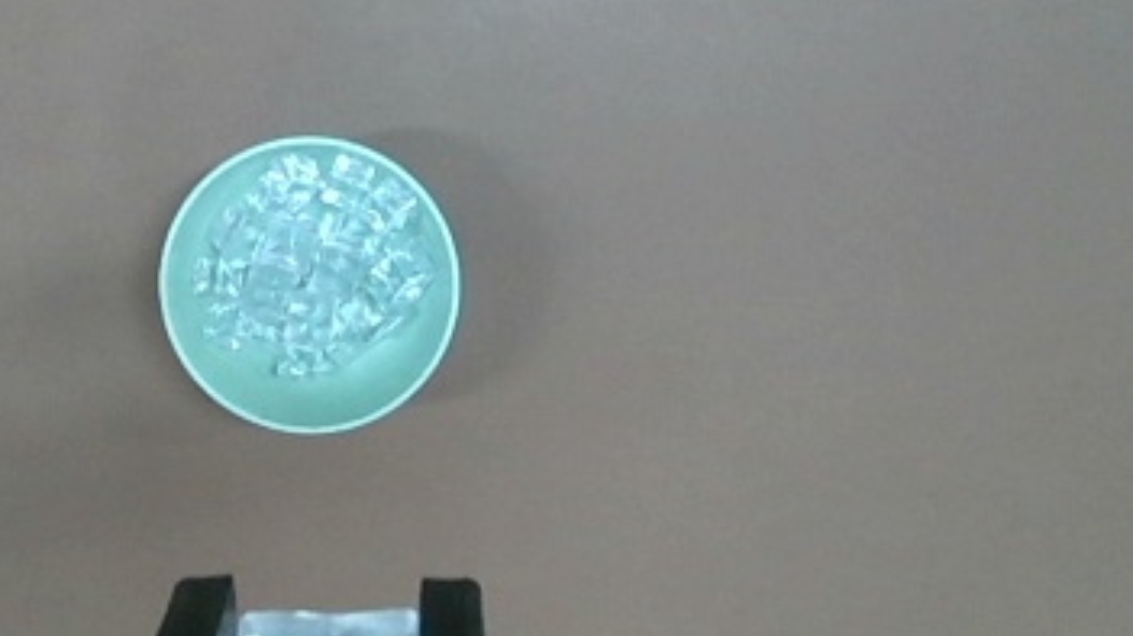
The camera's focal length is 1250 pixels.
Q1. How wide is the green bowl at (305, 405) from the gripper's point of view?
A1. I'd say 136 mm.

